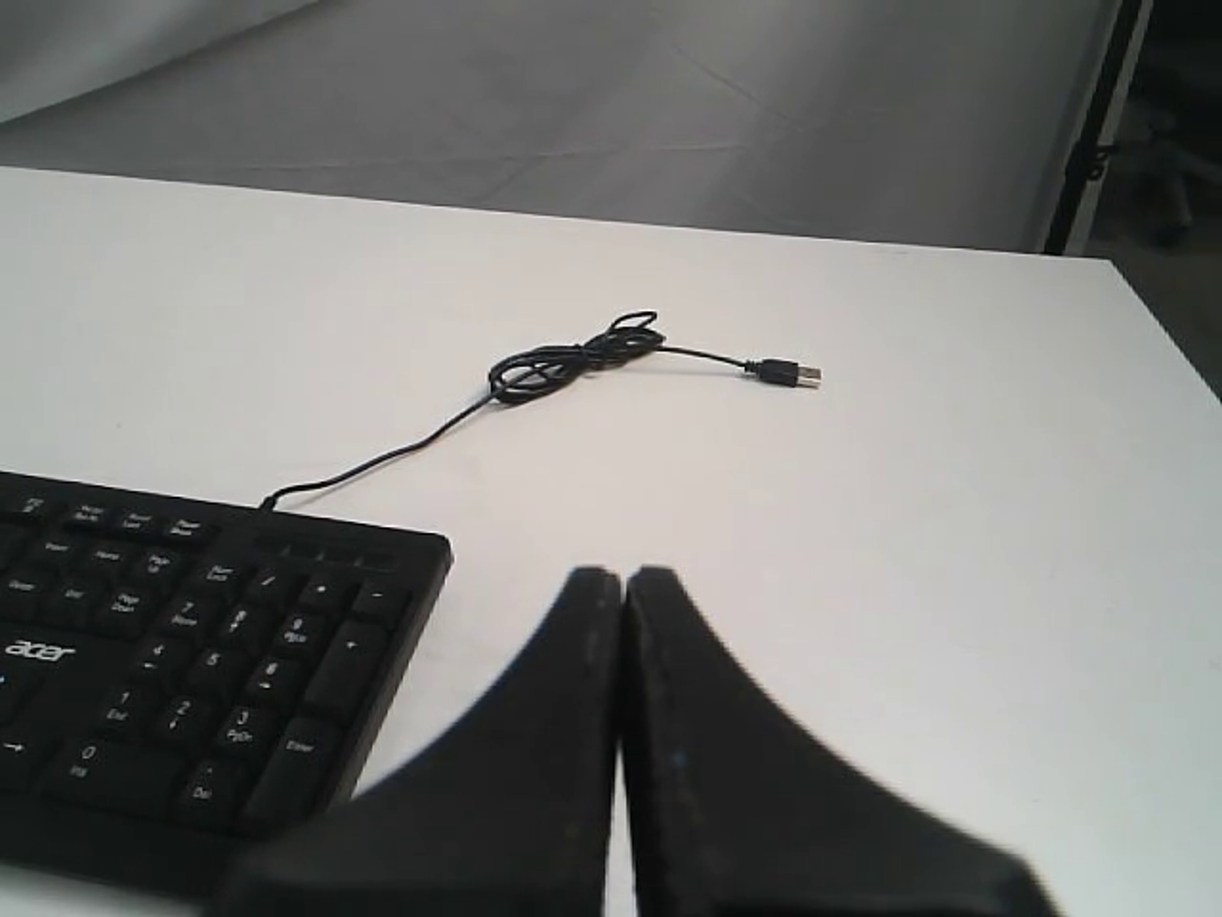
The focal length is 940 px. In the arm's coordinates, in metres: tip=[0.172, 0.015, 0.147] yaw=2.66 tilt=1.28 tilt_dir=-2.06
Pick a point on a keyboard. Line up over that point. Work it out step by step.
Keyboard: at (182, 660)
Spot straight below the gripper: below the picture
Offset right in the picture ≈ -0.120 m
Offset up in the picture ≈ 0.105 m
Picture right, in the arm's axes = (cos(yaw), sin(yaw)) = (cos(2.66), sin(2.66)) = (-0.886, 0.463)
Picture up, in the arm's axes = (-sin(yaw), cos(yaw)) = (-0.463, -0.886)
Move = offset right × picture right + offset up × picture up = -0.120 × (-0.886, 0.463) + 0.105 × (-0.463, -0.886) = (0.058, -0.149) m
New position = tip + move = (0.172, 0.015) + (0.058, -0.149) = (0.230, -0.134) m
Distance to move = √(0.058² + (-0.149)²) = 0.160 m
Lined up already (within 0.02 m)? 0.160 ≥ 0.02, so no
